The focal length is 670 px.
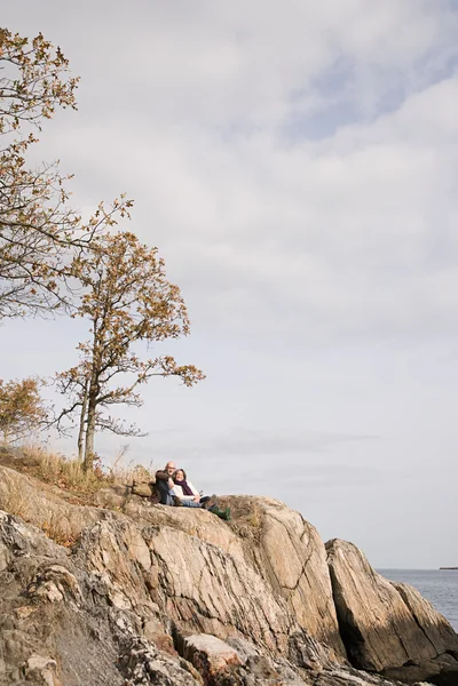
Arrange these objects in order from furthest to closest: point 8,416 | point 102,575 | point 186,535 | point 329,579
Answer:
point 8,416
point 329,579
point 186,535
point 102,575

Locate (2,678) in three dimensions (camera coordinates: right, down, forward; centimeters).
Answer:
(-295, 438, 878)

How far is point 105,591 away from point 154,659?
2.20 metres

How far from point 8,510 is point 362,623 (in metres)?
11.9

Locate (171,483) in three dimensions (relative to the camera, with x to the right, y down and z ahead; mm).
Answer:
(-1728, 4193, 20125)

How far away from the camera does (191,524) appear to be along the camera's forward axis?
730 inches

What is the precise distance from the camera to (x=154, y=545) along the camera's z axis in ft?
50.7

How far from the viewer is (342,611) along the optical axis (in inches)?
814

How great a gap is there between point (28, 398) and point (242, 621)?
812 inches

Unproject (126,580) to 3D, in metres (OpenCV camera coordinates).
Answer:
(-2.16, 5.00, 14.17)

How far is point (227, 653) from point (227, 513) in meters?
8.20

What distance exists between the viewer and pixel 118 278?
24.0m

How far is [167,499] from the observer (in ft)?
65.1

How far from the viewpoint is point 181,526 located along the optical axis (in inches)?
719

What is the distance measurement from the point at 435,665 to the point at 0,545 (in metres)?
14.9

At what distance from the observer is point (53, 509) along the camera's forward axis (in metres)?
15.5

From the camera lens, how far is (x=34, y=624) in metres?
10.0

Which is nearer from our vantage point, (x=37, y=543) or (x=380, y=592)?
(x=37, y=543)

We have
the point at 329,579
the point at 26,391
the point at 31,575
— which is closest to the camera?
the point at 31,575

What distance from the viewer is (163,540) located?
15742 millimetres

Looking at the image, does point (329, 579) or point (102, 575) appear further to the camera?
point (329, 579)

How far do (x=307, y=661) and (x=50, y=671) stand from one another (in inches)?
349

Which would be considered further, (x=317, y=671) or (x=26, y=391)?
(x=26, y=391)
